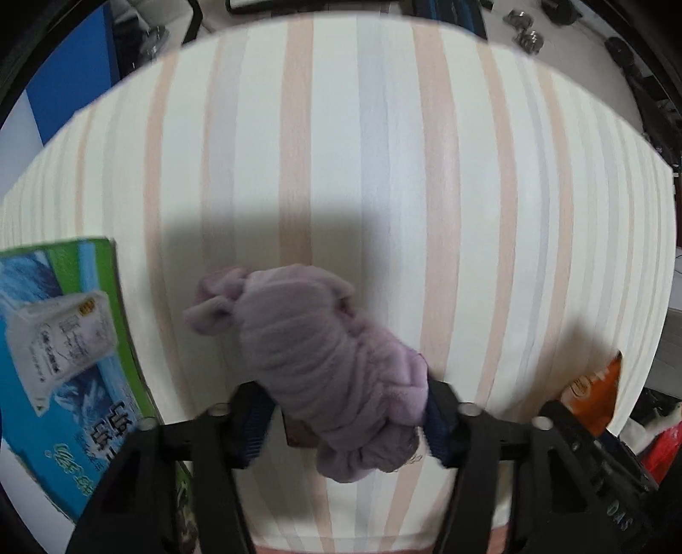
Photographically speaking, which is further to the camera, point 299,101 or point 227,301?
point 299,101

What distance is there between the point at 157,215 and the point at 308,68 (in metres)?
0.11

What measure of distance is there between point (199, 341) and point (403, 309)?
10.9 cm

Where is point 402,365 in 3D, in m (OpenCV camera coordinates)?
(0.019, 0.025, 0.079)

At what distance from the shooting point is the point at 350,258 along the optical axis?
12.0 cm

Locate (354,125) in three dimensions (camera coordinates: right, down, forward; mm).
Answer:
(6, -76, 106)

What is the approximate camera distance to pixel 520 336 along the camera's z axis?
5.31 inches

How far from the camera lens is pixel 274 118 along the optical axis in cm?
10.4

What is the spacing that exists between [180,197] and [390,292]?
117 millimetres

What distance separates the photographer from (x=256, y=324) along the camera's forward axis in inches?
2.89

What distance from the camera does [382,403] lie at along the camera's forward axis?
75 millimetres

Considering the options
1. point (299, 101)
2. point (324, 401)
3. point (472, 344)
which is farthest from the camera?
point (472, 344)

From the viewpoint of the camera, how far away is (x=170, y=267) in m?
0.12

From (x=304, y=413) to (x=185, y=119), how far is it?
0.15m

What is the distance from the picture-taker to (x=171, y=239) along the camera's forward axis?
0.368 feet

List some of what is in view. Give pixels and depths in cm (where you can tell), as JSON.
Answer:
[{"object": "green-and-blue tissue pack", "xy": [64, 341]}, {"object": "purple plush toy", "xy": [323, 366], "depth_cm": 7.4}, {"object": "striped bench", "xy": [383, 170], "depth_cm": 11.2}]

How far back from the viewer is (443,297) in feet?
0.41

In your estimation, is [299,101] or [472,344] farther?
[472,344]
